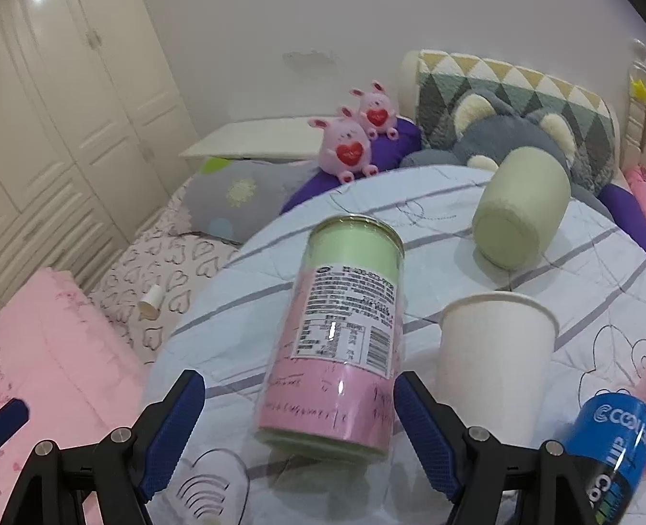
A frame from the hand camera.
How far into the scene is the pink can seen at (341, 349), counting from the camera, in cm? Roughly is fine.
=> I'd say 12cm.
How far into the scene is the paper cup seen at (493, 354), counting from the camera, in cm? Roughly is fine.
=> I'd say 11cm.
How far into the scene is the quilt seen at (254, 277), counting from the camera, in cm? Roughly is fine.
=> I'd say 25cm.
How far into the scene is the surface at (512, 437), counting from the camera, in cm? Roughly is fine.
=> I'd say 9cm.
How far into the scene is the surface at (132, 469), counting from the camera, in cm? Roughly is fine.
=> I'd say 5cm.
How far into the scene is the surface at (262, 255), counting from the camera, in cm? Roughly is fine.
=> I'd say 26cm.
